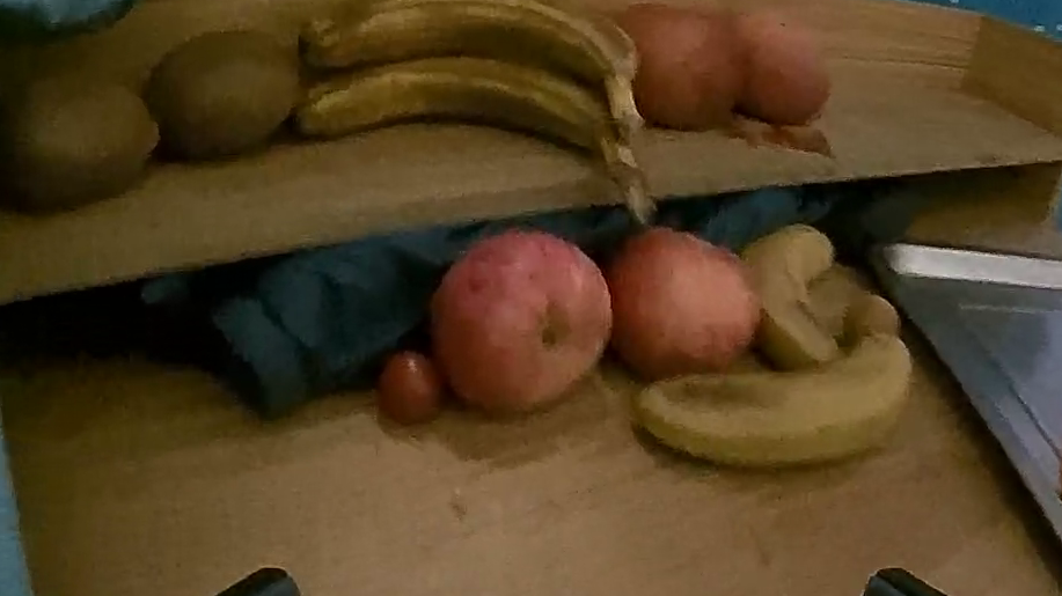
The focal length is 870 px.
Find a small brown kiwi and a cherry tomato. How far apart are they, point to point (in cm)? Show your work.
Small brown kiwi: at (221, 90), depth ≈ 30.6 cm
Cherry tomato: at (408, 382), depth ≈ 30.3 cm
Difference across the image ≈ 13.8 cm
Depth difference = 30.6 - 30.3 = 0.3 cm
Total distance = √(difference across the image² + depth difference²) = √(13.8² + 0.3²) = 13.8 cm
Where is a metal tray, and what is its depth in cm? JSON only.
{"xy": [1057, 351], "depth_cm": 42.2}
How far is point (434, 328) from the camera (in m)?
0.30
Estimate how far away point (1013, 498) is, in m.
0.31
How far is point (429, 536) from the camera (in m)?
0.27
